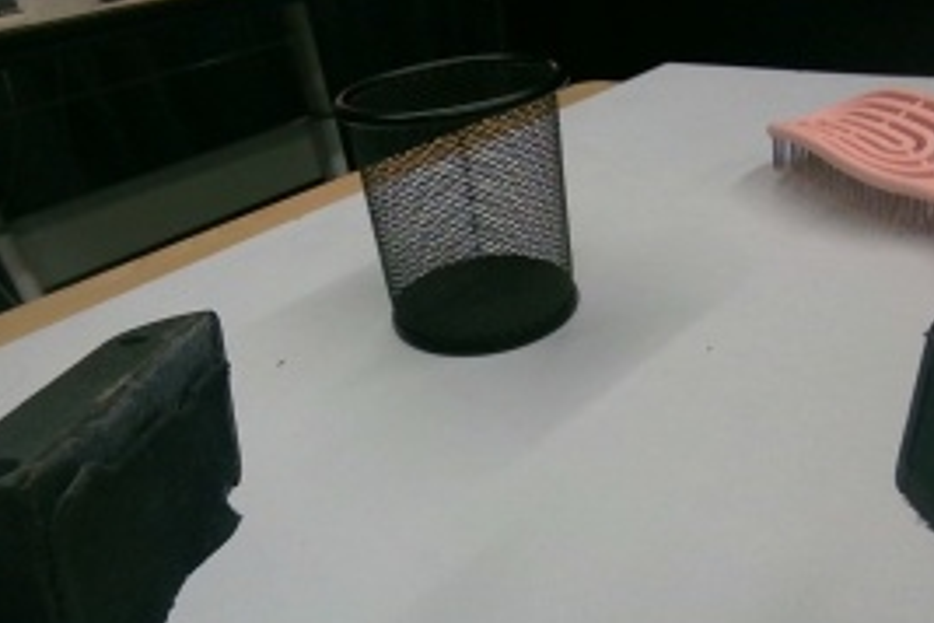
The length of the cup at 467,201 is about 12.6 cm.
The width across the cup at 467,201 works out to 7.6 cm.
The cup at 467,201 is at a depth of 27.7 cm.
